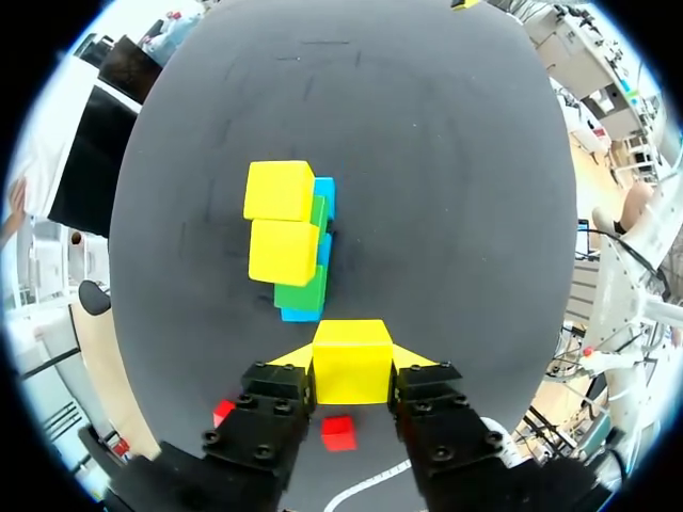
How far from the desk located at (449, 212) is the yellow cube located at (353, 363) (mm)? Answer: 166 millimetres
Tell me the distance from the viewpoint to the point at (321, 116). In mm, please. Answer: 184 millimetres
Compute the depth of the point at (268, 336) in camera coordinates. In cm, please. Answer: 19.8 centimetres
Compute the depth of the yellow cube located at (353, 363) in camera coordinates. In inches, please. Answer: 3.3 inches
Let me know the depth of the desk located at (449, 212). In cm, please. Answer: 19.3 centimetres
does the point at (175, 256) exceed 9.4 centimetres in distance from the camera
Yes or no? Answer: yes
